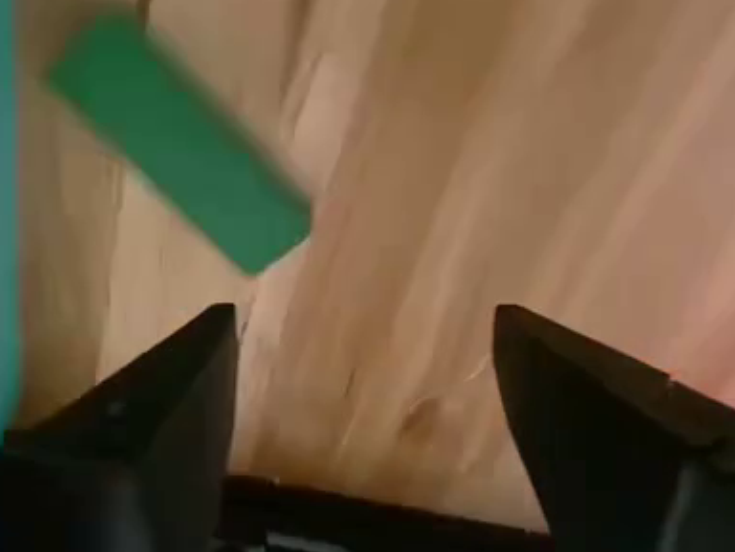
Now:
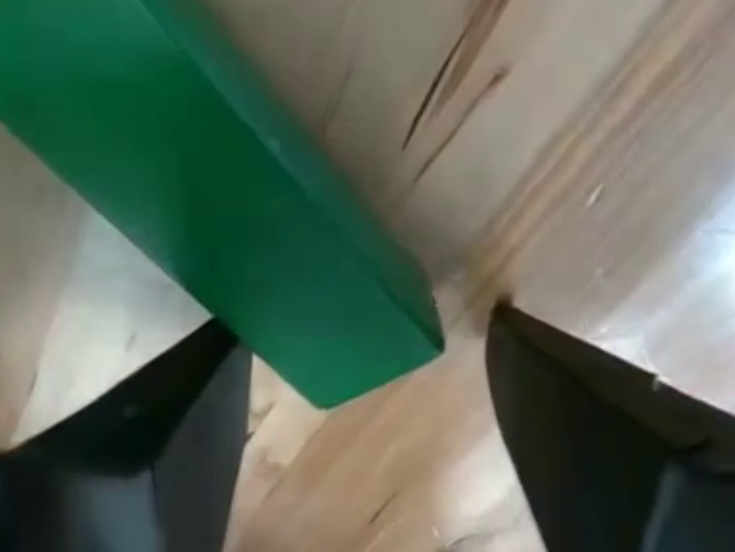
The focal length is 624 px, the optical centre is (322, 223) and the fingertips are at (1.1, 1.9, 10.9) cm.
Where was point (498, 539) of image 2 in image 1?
[446, 400]
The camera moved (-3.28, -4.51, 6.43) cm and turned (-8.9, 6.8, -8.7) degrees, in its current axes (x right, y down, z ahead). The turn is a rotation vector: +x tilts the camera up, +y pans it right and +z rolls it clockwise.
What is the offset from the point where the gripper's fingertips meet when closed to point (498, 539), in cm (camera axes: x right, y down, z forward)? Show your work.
Same point in image 1: (446, 400)
Lens distortion: small
Without the rotation = (446, 400) rotated by (8.9, -6.8, 8.7) degrees = (348, 308)
Shift in y = 308 - 539 = -231 px
Pixels from centre = 308 - 223 = 85 px
Depth = (focal length * move down - pixels from centre * move ahead) / shift = (624 * (-4.51) - 85 * 6.43) / (-231) = (-2814.24 - 546.55) / (-231) = -3360.79 / (-231) = 14.5 cm
Right of the camera = (x - centre x) * depth / focal length = (498 - 322) * 14.5 / 624 = 4.1 cm
Down from the camera = (y - centre y) * depth / focal length = (539 - 223) * 14.5 / 624 = 7.3 cm
Offset = (right, down, depth) - fingertips = (4.1, 7.3, 14.5) - (1.1, 1.9, 10.9) = (3.0, 5.4, 3.6) cm
Between the fingers? no
